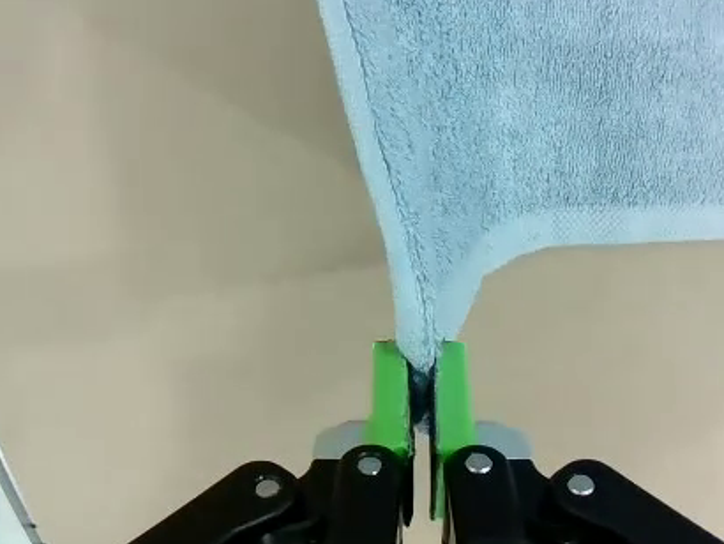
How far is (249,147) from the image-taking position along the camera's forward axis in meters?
0.248

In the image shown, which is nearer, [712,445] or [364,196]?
[364,196]

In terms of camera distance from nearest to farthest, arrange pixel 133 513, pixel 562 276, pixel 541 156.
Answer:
pixel 541 156
pixel 562 276
pixel 133 513

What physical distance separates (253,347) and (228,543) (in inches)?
7.53

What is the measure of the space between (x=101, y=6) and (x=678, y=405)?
0.350 m

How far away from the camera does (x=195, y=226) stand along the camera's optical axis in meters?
0.262

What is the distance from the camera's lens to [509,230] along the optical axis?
0.270 meters

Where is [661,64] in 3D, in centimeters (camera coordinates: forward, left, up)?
(23.8, -12.5, 8.6)

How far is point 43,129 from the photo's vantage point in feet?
0.781

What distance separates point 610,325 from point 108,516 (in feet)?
0.980

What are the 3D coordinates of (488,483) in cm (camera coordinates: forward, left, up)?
(11.0, -2.2, -3.8)

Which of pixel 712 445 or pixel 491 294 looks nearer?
pixel 491 294

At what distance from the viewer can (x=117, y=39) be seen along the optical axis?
0.224m

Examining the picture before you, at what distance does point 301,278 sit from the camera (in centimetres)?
27.5

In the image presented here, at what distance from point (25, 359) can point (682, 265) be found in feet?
1.073

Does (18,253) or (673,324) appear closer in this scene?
(18,253)

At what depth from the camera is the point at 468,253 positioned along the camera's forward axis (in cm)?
27.1

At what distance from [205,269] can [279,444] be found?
0.340 feet

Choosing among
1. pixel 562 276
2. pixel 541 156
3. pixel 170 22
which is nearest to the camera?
pixel 170 22

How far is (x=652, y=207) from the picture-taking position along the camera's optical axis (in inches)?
10.60

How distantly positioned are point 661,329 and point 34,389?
322mm

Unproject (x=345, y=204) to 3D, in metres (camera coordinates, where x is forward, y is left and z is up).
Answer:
(0.261, 0.007, 0.028)

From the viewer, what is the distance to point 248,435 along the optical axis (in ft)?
1.031
